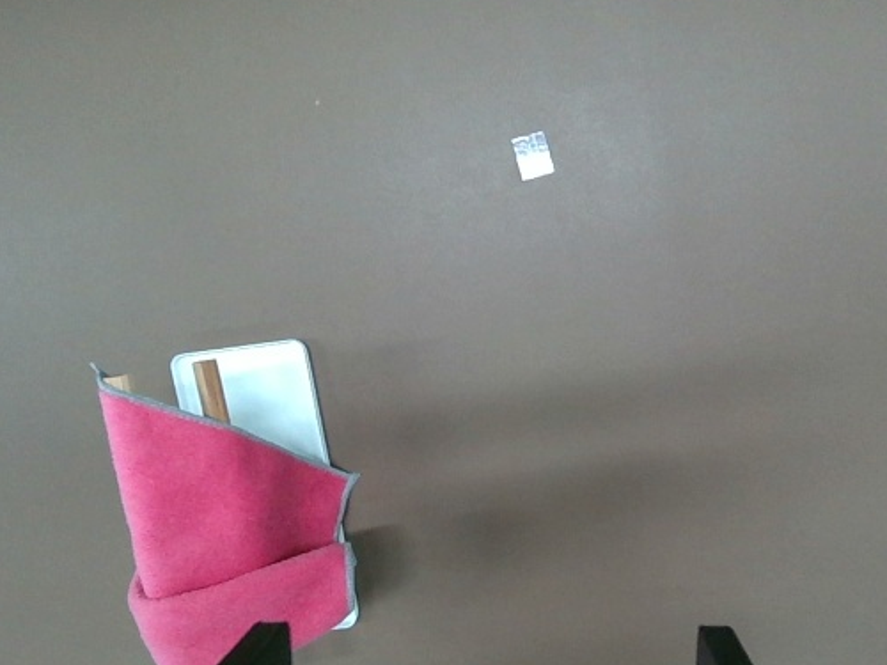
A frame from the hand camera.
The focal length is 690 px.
How far should the end effector advance along its axis to be level with the cloth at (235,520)? approximately 0.265m
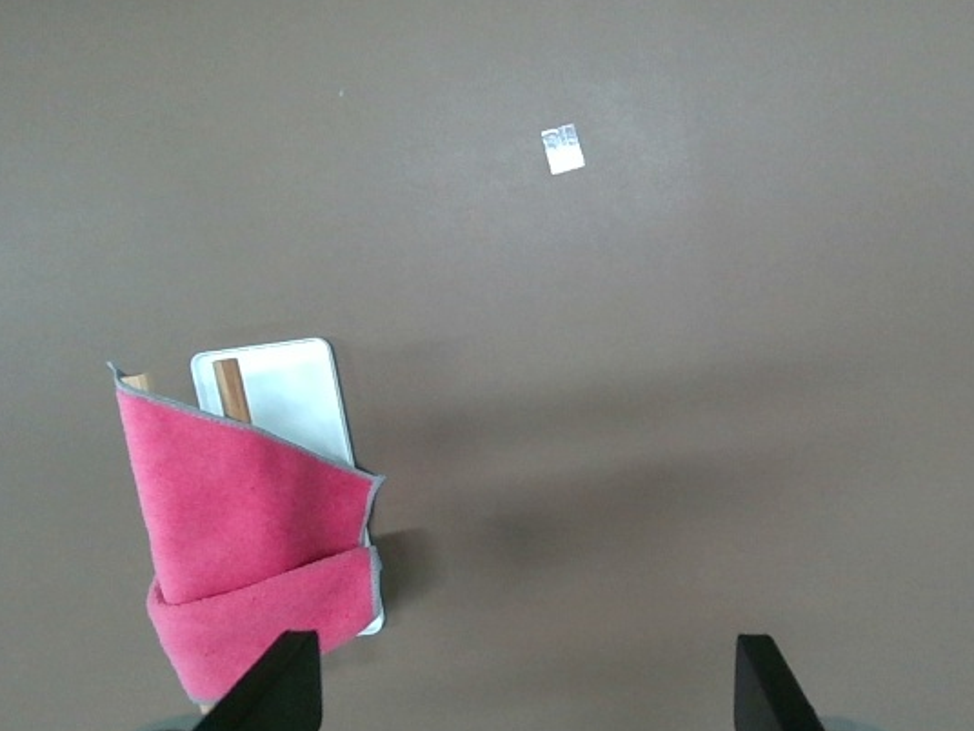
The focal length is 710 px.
How far should the end effector advance along its axis to be level with the cloth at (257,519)? approximately 0.266m
